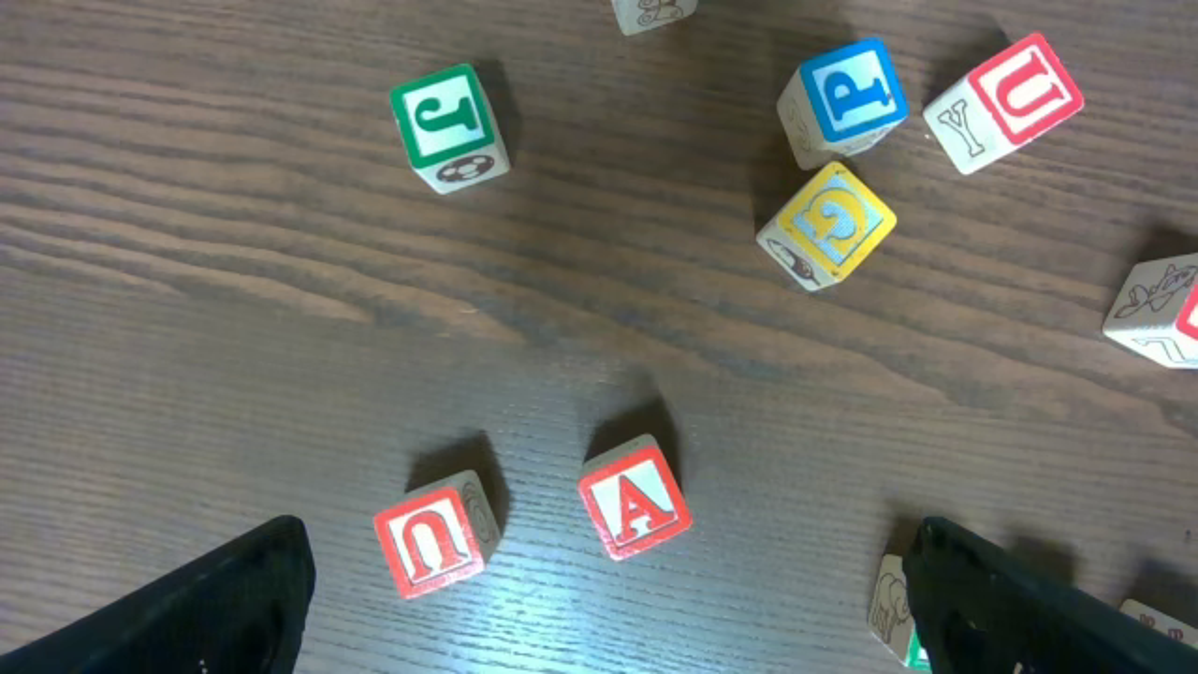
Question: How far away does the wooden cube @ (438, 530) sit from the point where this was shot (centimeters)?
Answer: approximately 19.9 cm

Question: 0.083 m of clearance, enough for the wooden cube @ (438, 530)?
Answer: yes

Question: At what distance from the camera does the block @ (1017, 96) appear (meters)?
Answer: approximately 0.201 m

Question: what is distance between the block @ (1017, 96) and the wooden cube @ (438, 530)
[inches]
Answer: approximately 9.4 in

